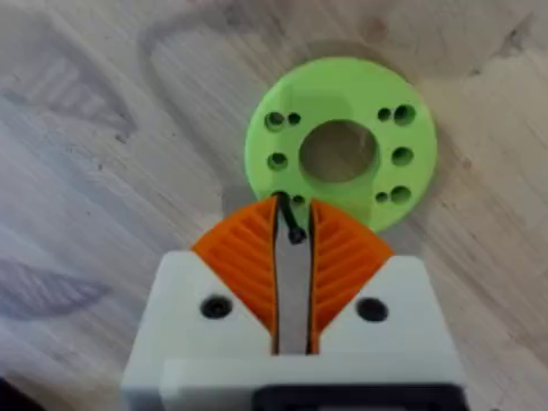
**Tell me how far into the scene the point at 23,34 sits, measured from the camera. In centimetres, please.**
approximately 19.8 cm

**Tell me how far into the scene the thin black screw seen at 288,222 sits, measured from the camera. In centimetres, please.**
approximately 21.1 cm

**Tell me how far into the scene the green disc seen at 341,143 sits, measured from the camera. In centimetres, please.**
approximately 20.6 cm

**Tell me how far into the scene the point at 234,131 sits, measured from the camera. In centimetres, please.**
approximately 21.0 cm

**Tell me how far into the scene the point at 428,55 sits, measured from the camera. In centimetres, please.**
approximately 18.9 cm

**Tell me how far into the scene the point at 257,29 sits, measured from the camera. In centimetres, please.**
approximately 19.0 cm

